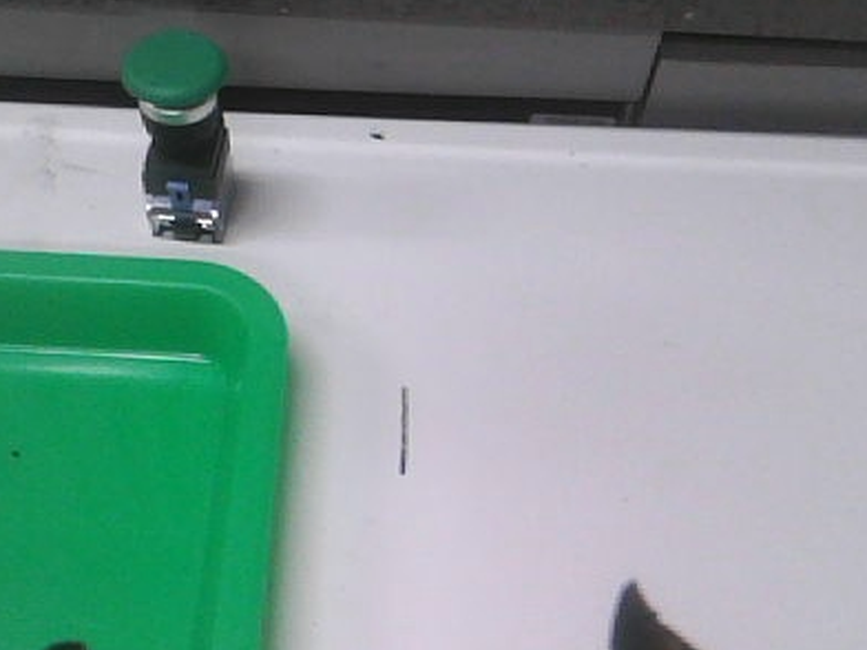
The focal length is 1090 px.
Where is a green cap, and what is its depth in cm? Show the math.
Pixel: (175, 67)
Opposite edges: (129, 53), (219, 83)
Span in pixels = sqrt((219 - 129)**2 + (83 - 53)**2) = 95 px
Actual span ~ 3.5 cm
Depth = focal length * actual span / span in pixels = 1090 * 3.5 / 95 = 40.2 cm
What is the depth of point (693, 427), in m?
0.396
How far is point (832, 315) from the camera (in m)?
0.426
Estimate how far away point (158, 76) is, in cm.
38.5
